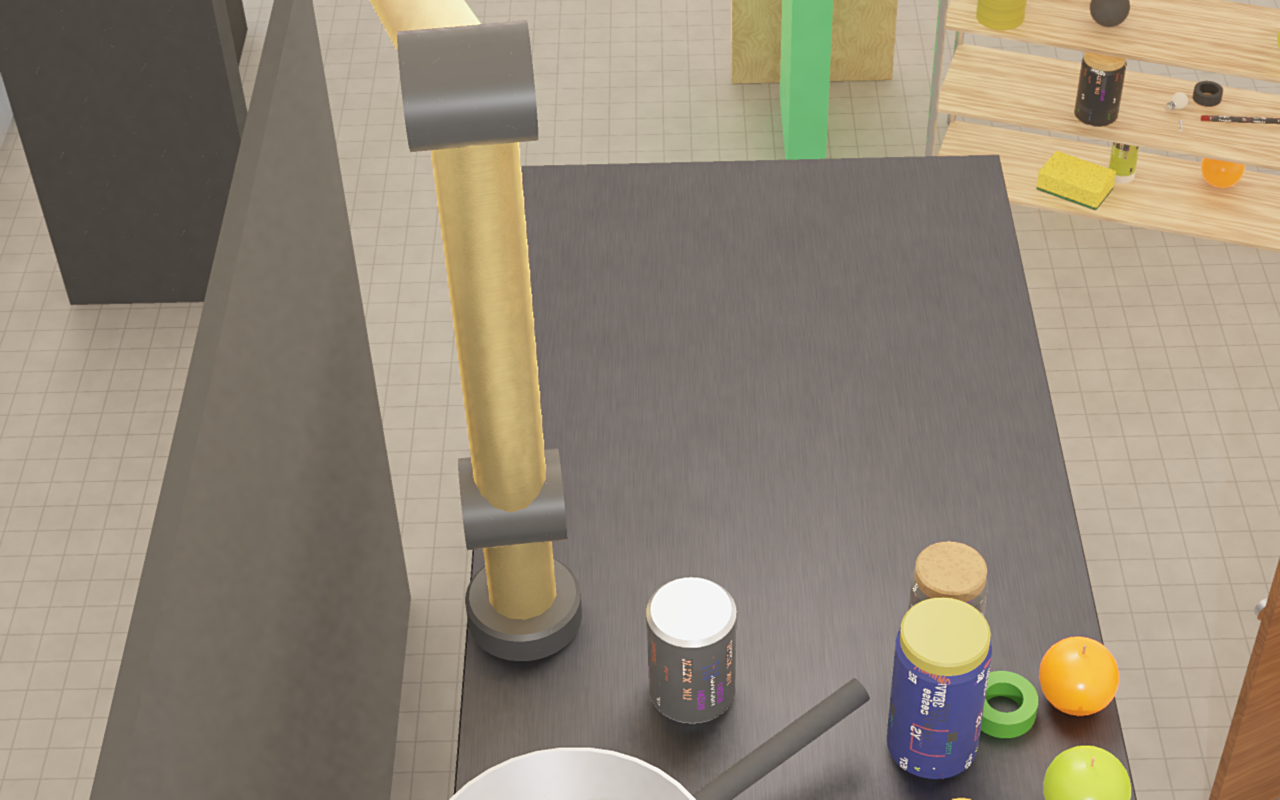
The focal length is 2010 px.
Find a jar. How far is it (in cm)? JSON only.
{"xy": [938, 688], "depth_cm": 156.8}
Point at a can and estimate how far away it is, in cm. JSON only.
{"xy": [691, 649], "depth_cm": 163.1}
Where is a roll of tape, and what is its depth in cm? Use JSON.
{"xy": [1018, 694], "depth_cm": 170.3}
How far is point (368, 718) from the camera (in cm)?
240.0
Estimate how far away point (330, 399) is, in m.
2.183
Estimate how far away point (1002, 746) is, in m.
1.679
